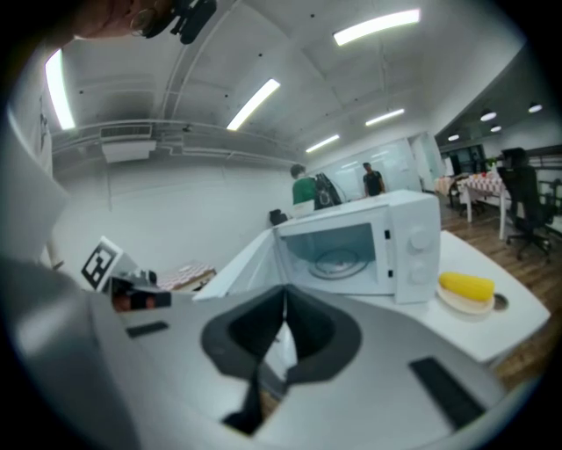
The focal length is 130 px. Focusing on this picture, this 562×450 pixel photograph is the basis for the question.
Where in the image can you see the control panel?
(413,246)

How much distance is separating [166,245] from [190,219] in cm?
72.1

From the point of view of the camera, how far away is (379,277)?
0.279m

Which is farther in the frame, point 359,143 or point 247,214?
point 359,143

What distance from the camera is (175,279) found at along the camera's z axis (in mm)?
982

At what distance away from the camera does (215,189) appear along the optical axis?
299.6cm

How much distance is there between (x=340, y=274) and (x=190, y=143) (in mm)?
3663

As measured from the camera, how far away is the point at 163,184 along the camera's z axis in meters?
2.137

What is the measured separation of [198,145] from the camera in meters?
2.555

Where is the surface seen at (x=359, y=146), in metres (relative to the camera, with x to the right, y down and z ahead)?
(2.871, -2.857, 4.229)

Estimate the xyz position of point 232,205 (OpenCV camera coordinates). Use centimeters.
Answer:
(-132.7, -42.2, 325.8)

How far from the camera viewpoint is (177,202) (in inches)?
91.36

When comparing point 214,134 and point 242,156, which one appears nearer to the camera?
point 214,134

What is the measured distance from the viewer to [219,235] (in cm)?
287.3

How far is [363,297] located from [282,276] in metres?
0.267

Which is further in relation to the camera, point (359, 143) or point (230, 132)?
point (359, 143)

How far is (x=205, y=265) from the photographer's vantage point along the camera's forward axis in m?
1.222

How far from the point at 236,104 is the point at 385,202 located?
3543mm
